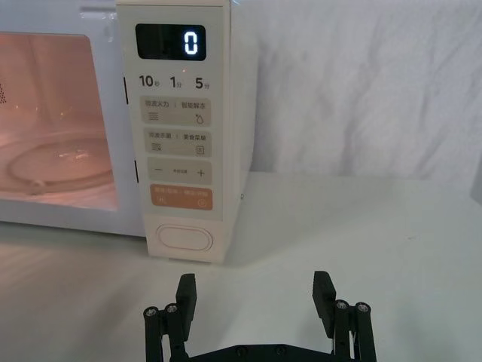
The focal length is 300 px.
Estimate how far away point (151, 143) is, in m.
0.253
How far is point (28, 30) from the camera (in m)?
0.225
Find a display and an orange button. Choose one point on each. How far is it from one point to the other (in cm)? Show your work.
Display: at (173, 41), depth ≈ 21.5 cm
Orange button: at (164, 195), depth ≈ 27.5 cm
Offset across the image ≈ 11.7 cm
Depth offset = 27.5 − 21.5 = 6.0 cm
Distance = √(offset across the image² + depth offset²) = √(11.7² + 6.0²) = 13.1 cm
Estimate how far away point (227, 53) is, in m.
0.218
